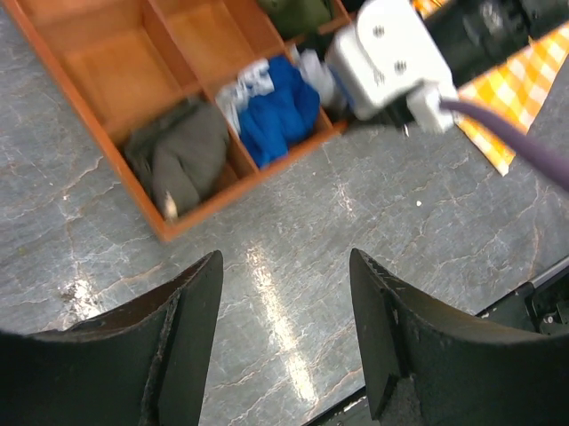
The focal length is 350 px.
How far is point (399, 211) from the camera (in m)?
0.39
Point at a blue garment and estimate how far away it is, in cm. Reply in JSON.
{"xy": [277, 119], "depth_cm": 28.8}
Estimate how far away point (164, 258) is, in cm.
29.0
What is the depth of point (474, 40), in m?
0.21
